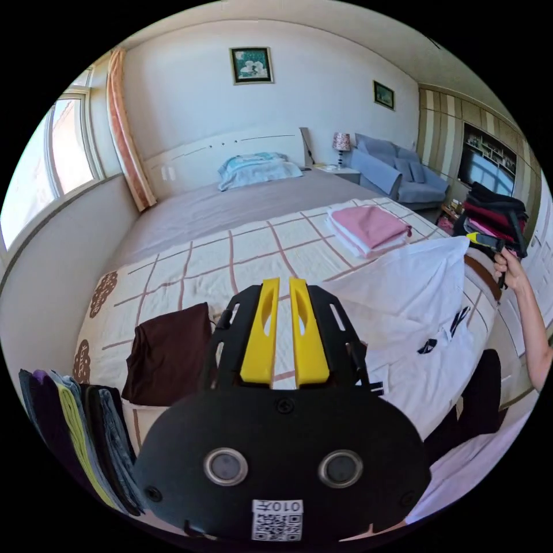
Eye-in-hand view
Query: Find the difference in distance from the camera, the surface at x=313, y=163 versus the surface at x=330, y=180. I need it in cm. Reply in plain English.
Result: The depth of the surface at x=313, y=163 exceeds that of the surface at x=330, y=180 by 61 cm.
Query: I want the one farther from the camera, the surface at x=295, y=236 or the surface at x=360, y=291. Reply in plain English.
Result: Of the pair the surface at x=295, y=236 and the surface at x=360, y=291, the one farther out is the surface at x=295, y=236.
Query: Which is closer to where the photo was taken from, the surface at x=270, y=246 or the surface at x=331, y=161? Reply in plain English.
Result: Weighing the surface at x=270, y=246 against the surface at x=331, y=161 for camera distance, the nearer is the surface at x=270, y=246.
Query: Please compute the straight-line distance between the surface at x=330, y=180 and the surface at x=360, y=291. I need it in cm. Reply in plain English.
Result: A straight line from the surface at x=330, y=180 to the surface at x=360, y=291 would be 143 cm long.
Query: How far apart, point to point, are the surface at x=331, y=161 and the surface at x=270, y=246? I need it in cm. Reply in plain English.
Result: The surface at x=331, y=161 and the surface at x=270, y=246 are 241 cm apart.
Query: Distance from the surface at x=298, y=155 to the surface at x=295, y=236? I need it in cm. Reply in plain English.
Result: Taking depth into account, the surface at x=295, y=236 and the surface at x=298, y=155 are 190 cm apart.
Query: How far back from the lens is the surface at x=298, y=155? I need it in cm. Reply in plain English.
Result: From the viewpoint of this photo, the surface at x=298, y=155 is 183 cm away.
